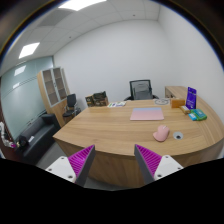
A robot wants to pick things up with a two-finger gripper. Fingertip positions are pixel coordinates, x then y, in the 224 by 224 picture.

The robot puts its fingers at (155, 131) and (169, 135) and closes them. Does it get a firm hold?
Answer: Yes

